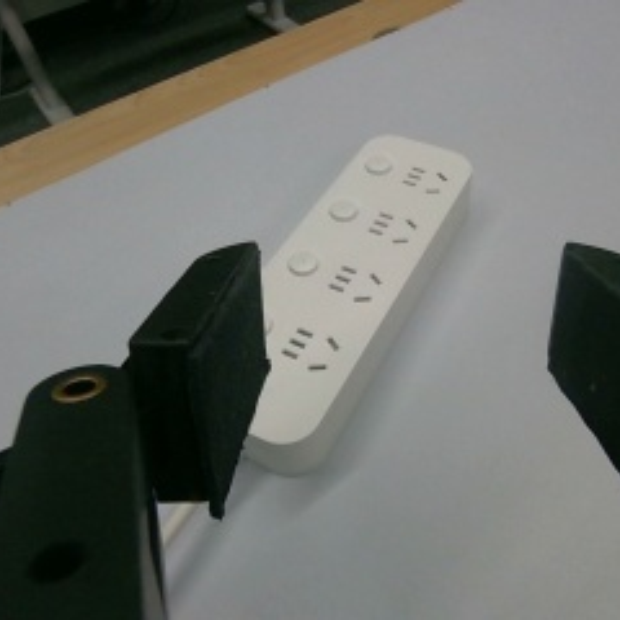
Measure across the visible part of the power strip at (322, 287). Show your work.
Actual size ≈ 7.0 cm
Endpoints: (272, 258), (395, 330)
Apparent size = √((395 - 272)² + (330 - 258)²) = 143 px
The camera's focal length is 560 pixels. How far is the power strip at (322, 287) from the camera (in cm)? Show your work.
Depth = focal length · actual size / apparent size = 560 · 7.0 / 143 = 27.4 cm
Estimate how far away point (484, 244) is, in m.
0.330
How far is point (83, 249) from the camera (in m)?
0.332
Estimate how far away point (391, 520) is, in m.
0.234
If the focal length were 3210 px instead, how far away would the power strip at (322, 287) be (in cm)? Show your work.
Depth = focal length · actual size / apparent size = 3210 · 7.0 / 143 = 157.1 cm
